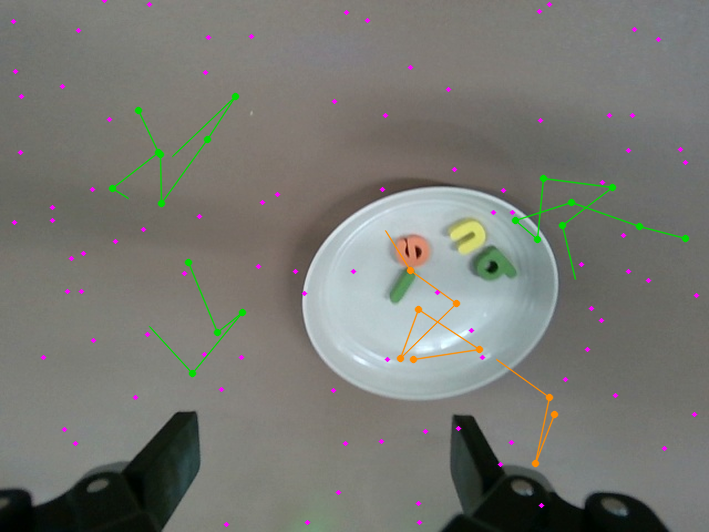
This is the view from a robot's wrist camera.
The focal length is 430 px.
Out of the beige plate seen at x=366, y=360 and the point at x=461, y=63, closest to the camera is the point at x=461, y=63.
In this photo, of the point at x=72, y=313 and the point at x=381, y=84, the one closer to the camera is the point at x=381, y=84.
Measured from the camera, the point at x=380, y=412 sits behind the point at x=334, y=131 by 5.4 inches.
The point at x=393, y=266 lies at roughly 13.3 inches from the camera.
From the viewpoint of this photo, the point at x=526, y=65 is 10.7 inches away.
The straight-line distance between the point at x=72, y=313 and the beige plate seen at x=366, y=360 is 10.1 inches.
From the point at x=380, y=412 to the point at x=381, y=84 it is 12.0 inches.
